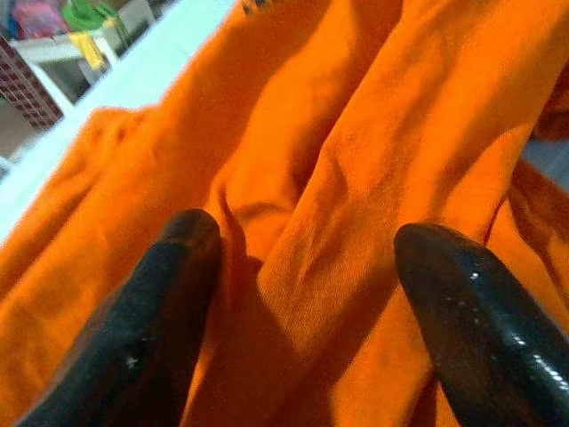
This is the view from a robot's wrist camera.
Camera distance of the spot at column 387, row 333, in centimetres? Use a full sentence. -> From the viewpoint of this photo, the spot at column 387, row 333 is 9.2 cm away.
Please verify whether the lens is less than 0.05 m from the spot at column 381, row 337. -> No.
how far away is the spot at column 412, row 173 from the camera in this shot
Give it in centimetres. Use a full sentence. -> Looking through the camera, the spot at column 412, row 173 is about 10.7 cm away.
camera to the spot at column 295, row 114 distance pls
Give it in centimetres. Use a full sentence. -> In camera coordinates, the spot at column 295, row 114 has a depth of 12.0 cm.
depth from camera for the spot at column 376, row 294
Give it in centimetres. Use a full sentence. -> Seen from the camera, the spot at column 376, row 294 lies at a depth of 9.6 cm.
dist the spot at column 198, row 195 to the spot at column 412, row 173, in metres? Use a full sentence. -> The distance separating the spot at column 198, row 195 and the spot at column 412, row 173 is roughly 0.069 m.
